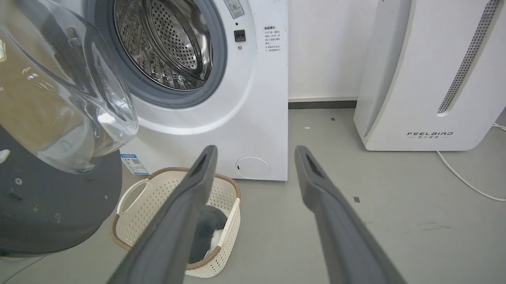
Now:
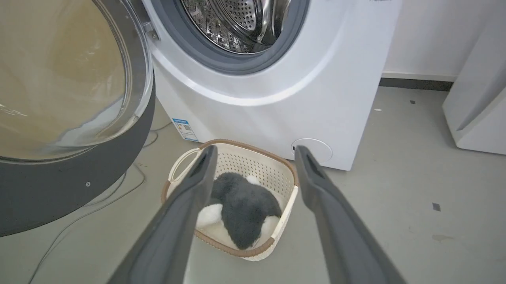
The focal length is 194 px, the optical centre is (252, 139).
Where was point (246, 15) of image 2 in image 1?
[187, 56]
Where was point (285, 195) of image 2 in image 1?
[230, 208]
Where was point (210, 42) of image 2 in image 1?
[154, 82]
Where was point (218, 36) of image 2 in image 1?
[162, 75]
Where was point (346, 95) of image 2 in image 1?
[268, 118]
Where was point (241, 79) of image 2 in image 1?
[183, 111]
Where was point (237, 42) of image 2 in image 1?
[181, 80]
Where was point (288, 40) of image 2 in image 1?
[217, 77]
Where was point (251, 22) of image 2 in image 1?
[193, 62]
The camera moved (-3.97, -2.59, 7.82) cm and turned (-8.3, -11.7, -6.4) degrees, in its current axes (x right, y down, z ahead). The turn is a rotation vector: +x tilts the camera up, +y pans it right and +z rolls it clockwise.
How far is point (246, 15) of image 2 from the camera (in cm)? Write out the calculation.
Same point in image 1: (187, 56)
Lens distortion: small
With the camera's turn undone = (187, 56) rotated by (8.3, 11.7, 6.4) degrees = (237, 20)
Shift in x = 237 - 246 = -9 px, too small to triangulate
Depth ~ 72.2 cm
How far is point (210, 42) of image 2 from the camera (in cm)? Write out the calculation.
Same point in image 1: (154, 82)
Lens distortion: small
With the camera's turn undone = (154, 82) rotated by (8.3, 11.7, 6.4) degrees = (204, 47)
Shift in x = 204 - 210 = -6 px, too small to triangulate
Depth ~ 50.8 cm
